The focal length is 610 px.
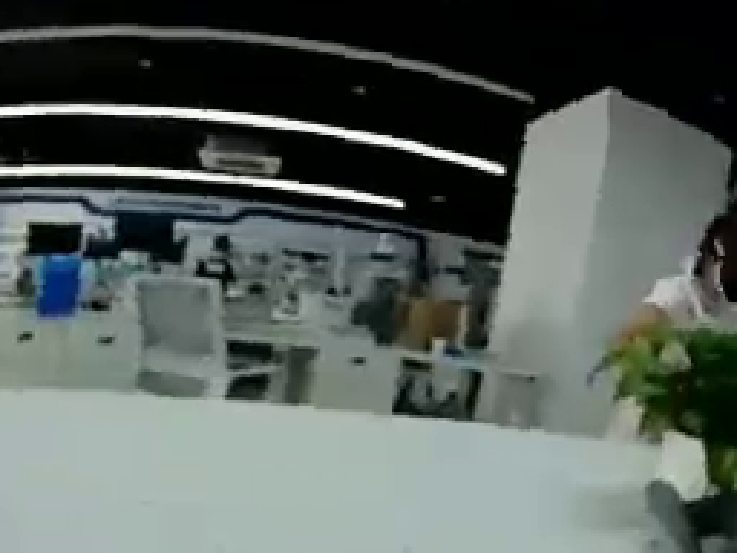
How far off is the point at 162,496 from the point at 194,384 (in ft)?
5.090

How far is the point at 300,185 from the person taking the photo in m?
4.850

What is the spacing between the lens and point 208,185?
16.083 feet

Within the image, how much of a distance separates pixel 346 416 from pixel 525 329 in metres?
2.381

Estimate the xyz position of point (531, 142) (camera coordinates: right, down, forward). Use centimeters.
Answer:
(97.6, -87.1, 364.3)

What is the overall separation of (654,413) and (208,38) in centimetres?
309.5

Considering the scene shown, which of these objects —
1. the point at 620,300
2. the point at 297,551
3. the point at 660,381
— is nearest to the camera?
the point at 297,551

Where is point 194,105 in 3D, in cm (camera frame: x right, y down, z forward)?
(-122.4, -130.4, 420.3)

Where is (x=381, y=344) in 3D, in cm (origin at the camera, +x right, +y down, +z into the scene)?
(6.3, 33.1, 296.2)

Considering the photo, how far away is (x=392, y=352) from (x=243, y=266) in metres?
2.065

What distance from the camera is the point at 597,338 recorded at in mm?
2887

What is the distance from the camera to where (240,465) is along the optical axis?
708 mm

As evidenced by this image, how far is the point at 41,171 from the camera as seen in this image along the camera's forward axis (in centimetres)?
473.9

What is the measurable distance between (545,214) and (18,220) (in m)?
4.149

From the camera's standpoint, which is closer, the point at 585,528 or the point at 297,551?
the point at 297,551

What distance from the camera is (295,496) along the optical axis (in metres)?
0.626

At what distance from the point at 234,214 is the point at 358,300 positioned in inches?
70.08

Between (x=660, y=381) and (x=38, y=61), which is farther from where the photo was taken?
(x=38, y=61)

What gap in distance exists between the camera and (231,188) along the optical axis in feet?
16.028

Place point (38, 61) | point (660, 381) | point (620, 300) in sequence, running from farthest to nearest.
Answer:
1. point (38, 61)
2. point (620, 300)
3. point (660, 381)

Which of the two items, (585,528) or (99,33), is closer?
(585,528)

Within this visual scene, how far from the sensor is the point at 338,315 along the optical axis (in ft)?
11.375

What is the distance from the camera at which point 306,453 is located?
0.808 meters
